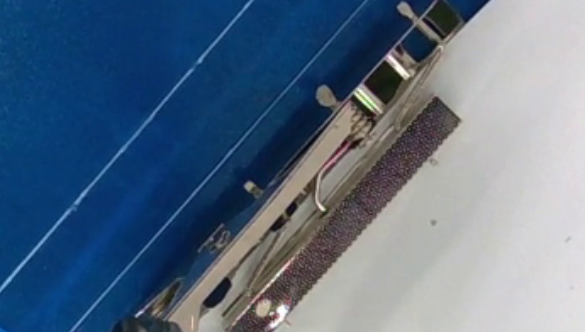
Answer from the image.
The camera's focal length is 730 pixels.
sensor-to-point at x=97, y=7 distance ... 15 cm
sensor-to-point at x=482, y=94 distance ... 18 cm
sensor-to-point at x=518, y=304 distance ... 19 cm
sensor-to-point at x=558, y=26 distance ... 18 cm
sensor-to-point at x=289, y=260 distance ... 17 cm
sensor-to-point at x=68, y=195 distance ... 15 cm
